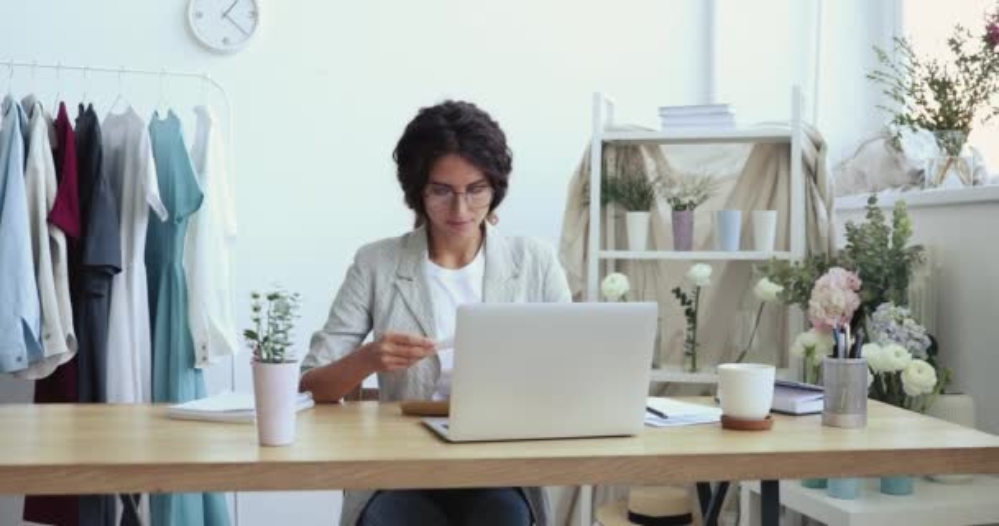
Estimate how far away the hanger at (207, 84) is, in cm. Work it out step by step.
Endpoints: (205, 72), (207, 102)
Real size ≈ 10.4 cm
Size in pixels = √((207 - 205)² + (102 - 72)²) = 30 px
Focal length ≈ 1120 px
Distance = focal length × real size / size in pixels = 1120 × 10.4 / 30 = 388.3 cm
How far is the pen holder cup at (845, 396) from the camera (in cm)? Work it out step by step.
Endpoints: (846, 358), (845, 428)
Real size ≈ 11.6 cm
Size in pixels = √((846 - 845)² + (428 - 358)²) = 70 px
Distance = focal length × real size / size in pixels = 1120 × 11.6 / 70 = 185.6 cm
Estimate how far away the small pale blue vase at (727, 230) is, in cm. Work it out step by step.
Endpoints: (728, 209), (728, 251)
Real size ≈ 13.2 cm
Size in pixels = 251 - 209 = 42 px
Distance = focal length × real size / size in pixels = 1120 × 13.2 / 42 = 352.0 cm
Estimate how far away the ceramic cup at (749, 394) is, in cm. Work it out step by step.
Endpoints: (717, 391), (774, 391)
Real size ≈ 9.3 cm
Size in pixels = 774 - 717 = 57 px
Distance = focal length × real size / size in pixels = 1120 × 9.3 / 57 = 182.7 cm
